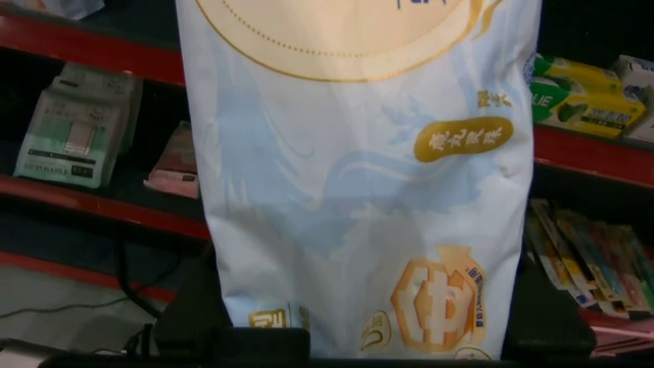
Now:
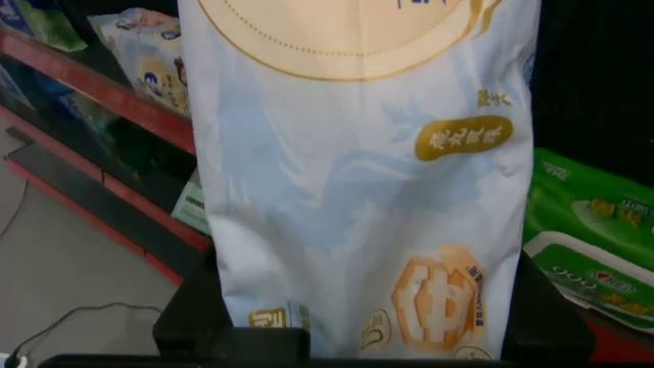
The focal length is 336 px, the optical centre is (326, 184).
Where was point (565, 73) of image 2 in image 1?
out of view
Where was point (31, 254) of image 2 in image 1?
out of view
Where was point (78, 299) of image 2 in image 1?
out of view
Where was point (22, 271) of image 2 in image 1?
out of view
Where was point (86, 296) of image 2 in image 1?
out of view
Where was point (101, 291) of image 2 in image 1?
out of view
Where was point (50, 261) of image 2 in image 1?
out of view
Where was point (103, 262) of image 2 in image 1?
out of view
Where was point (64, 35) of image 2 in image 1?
out of view
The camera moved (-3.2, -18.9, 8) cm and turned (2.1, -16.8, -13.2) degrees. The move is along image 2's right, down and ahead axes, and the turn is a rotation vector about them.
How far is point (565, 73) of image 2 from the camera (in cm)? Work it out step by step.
In image 1: out of view, so can't triangulate
Estimated depth ≈ 43.0 cm
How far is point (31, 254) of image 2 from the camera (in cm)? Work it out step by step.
In image 1: out of view, so can't triangulate
Estimated depth ≈ 132.0 cm
